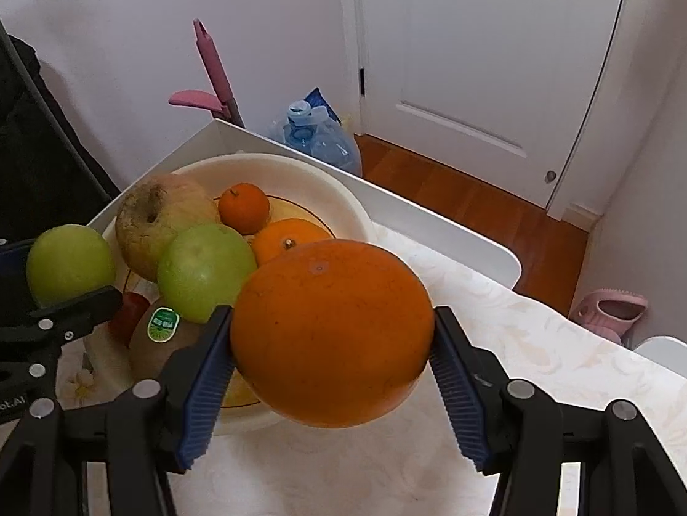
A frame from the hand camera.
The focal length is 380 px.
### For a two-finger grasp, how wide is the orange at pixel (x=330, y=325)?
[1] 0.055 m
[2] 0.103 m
[1] 0.055 m

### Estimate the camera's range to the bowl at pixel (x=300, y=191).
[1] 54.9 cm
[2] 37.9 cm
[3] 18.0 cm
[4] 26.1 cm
[4] 26.1 cm

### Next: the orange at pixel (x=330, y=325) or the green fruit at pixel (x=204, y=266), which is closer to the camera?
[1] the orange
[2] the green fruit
[1] the orange

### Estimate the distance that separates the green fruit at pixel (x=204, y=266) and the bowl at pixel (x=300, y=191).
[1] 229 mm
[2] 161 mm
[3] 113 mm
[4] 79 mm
[3] 113 mm

